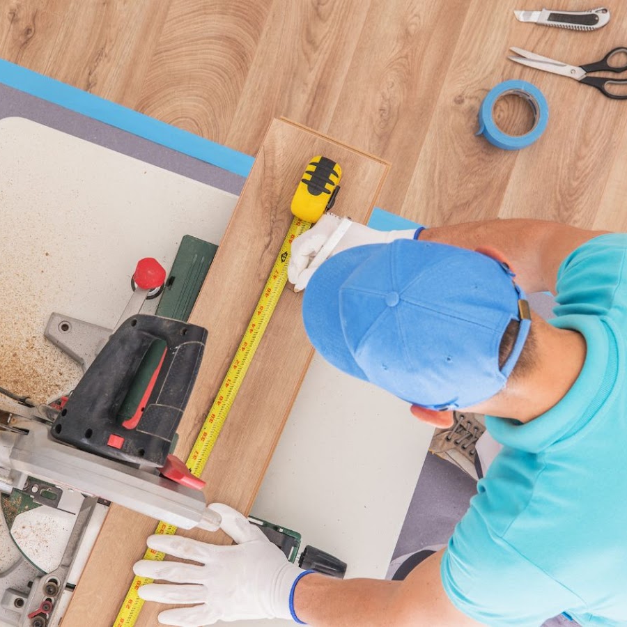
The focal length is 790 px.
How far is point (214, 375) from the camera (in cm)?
95.1
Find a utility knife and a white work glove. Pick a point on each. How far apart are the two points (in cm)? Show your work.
Utility knife: at (568, 18), depth ≈ 141.0 cm
White work glove: at (332, 244), depth ≈ 94.2 cm
Offset in the image plane ≈ 61.4 cm
Depth offset = 141.0 − 94.2 = 46.8 cm
Straight-line distance = √(offset in the image plane² + depth offset²) = √(61.4² + 46.8²) = 77.2 cm
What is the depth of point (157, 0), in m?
1.39
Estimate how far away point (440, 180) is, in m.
1.40
